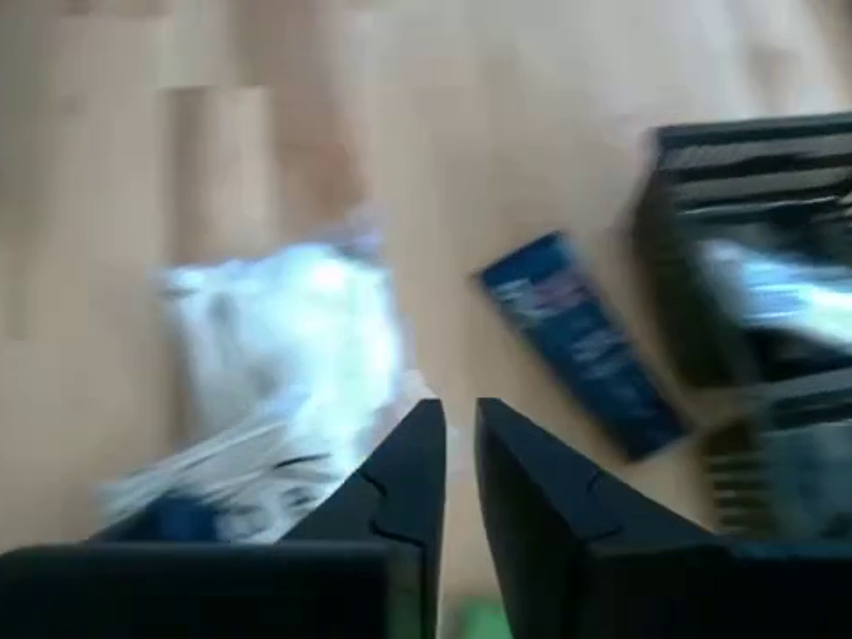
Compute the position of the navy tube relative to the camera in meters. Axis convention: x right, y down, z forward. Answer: [0.068, 0.017, 0.236]
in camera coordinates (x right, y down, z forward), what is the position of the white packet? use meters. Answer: [-0.040, 0.015, 0.203]
